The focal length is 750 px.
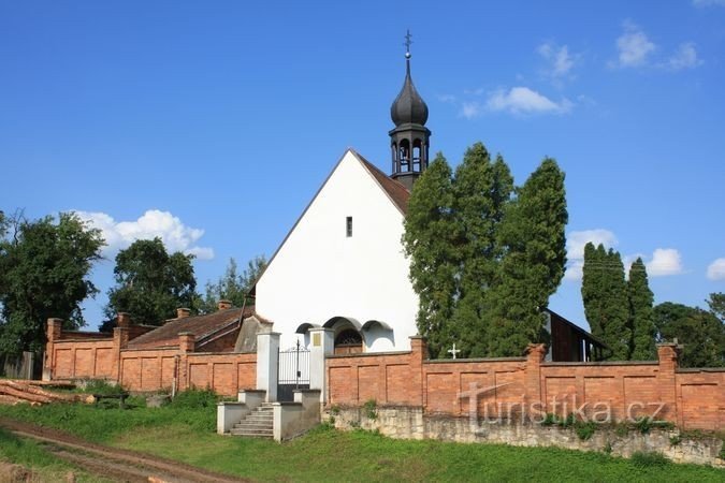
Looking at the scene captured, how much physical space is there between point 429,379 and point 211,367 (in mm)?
9225

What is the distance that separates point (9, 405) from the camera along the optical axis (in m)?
24.8

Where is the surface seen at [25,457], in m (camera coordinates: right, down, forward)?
(-7.50, 4.81, 16.64)

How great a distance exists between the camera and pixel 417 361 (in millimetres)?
20594

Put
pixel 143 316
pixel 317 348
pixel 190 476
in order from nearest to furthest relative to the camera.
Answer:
pixel 190 476 → pixel 317 348 → pixel 143 316

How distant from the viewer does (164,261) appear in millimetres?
57406

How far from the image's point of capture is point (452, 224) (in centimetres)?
2389

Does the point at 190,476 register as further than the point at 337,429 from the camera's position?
No

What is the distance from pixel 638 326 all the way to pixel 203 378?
19.7 meters

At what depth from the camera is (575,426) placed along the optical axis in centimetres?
1753

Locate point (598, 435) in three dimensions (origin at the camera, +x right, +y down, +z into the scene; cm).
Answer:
(543, 446, 1720)

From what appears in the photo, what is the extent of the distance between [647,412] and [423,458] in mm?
5306

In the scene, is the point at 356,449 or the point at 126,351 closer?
the point at 356,449

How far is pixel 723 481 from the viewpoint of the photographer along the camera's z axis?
1497cm

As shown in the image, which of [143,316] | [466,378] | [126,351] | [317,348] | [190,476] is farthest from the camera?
[143,316]

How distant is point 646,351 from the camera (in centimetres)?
3341

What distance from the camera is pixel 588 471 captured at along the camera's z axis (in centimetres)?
1608

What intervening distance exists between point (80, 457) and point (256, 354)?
26.4 ft

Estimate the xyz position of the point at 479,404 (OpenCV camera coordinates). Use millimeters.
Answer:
(3016, 4192, 19281)

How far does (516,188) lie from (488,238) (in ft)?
6.40

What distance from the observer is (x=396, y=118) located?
112ft

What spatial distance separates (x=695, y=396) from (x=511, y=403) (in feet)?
14.2

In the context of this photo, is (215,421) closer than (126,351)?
Yes
